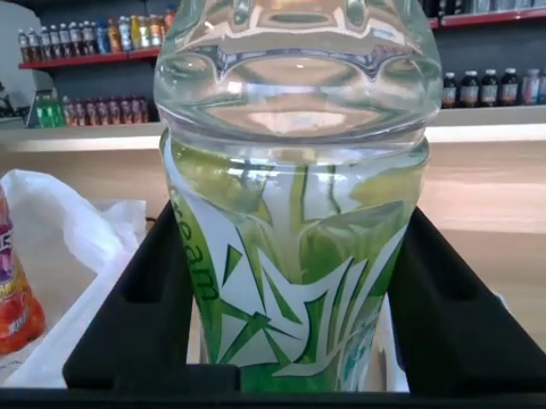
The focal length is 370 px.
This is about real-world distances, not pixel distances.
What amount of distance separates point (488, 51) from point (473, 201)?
1.61m

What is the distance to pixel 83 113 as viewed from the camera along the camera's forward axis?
211.8 centimetres

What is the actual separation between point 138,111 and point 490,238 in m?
1.94

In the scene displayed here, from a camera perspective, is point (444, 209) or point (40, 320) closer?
point (40, 320)

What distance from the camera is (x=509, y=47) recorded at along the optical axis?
1.76 m

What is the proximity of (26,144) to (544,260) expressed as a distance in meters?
0.76

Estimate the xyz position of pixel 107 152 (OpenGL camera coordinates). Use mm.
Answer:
(-290, 91, -648)

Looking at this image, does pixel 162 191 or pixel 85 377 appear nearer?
pixel 85 377

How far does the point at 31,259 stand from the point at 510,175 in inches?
25.32

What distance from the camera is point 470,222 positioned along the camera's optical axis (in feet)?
1.84

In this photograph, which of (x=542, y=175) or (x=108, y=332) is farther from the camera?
(x=542, y=175)

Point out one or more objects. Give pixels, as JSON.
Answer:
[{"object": "green label", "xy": [297, 174]}]

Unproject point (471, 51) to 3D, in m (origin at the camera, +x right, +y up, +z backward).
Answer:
(0.949, 0.732, -1.807)

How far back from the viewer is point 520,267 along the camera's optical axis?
46.9 cm

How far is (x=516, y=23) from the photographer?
1.72m

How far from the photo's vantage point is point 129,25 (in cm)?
191.8

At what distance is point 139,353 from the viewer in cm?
6.8

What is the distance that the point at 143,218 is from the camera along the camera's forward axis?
471mm
